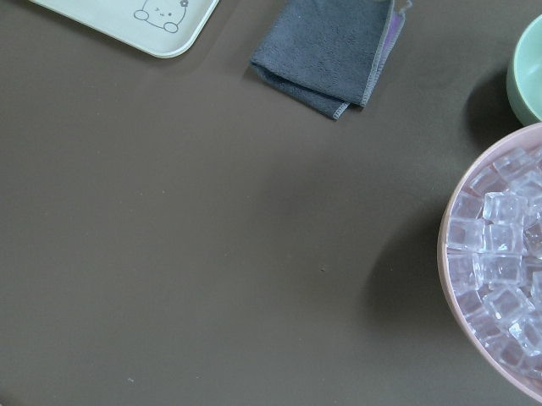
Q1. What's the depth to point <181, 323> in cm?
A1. I'd estimate 37.1 cm.

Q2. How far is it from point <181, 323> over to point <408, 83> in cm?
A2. It's about 32.6 cm.

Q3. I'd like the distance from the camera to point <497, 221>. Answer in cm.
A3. 28.8 cm or so.

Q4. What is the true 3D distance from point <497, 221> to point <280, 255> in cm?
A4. Roughly 18.3 cm.

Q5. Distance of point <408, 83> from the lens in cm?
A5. 39.6 cm.

